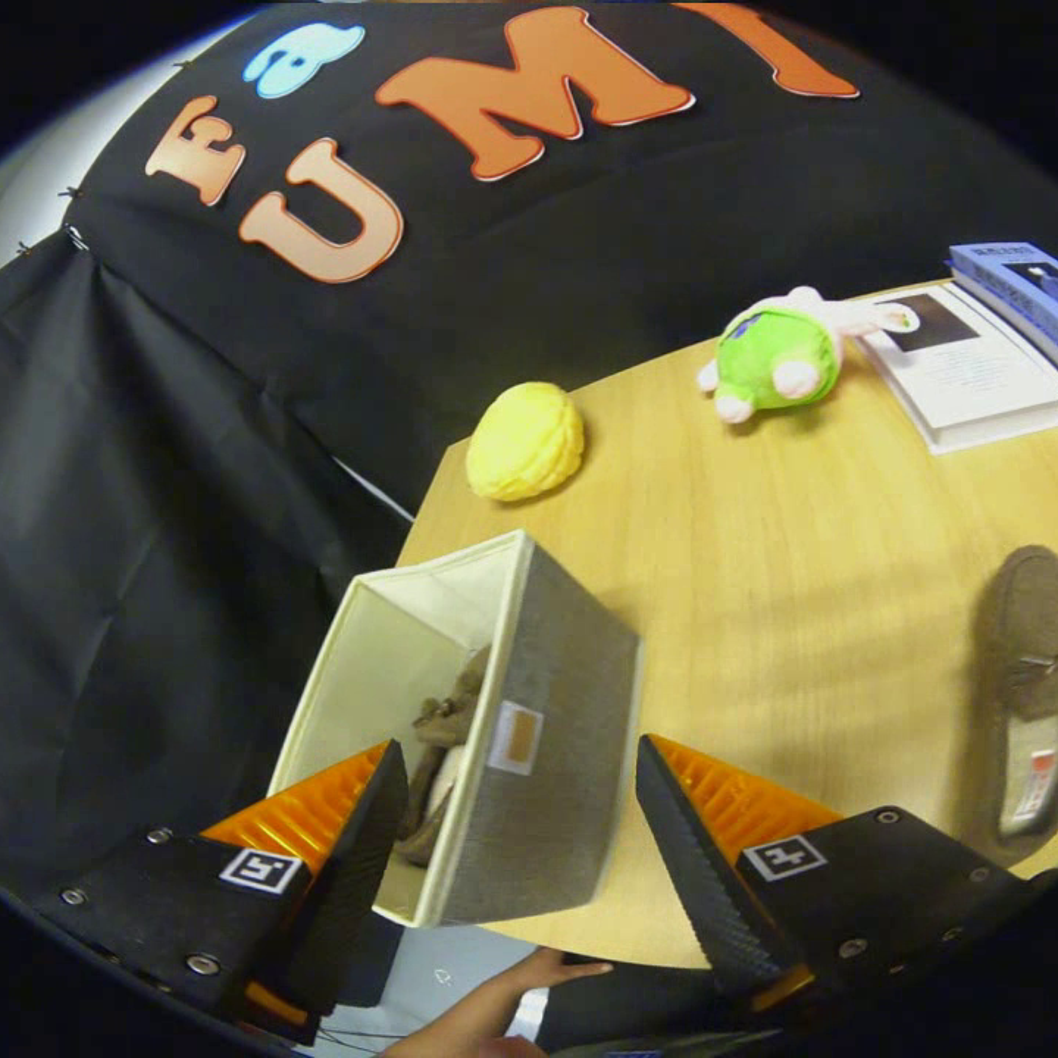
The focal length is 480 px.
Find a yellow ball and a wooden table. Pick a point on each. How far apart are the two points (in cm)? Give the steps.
Yellow ball: at (525, 440), depth ≈ 54.9 cm
Wooden table: at (811, 588), depth ≈ 31.6 cm
Gap in the image plane ≈ 27.9 cm
Depth gap = 54.9 − 31.6 = 23.3 cm
Total distance = √(gap in the image plane² + depth gap²) = √(27.9² + 23.3²) = 36.3 cm
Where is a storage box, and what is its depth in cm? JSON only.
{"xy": [503, 735], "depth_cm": 21.4}
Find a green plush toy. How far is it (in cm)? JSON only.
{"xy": [782, 357], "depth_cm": 33.8}
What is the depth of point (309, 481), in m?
1.023
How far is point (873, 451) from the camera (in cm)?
33.0
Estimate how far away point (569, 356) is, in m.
0.755
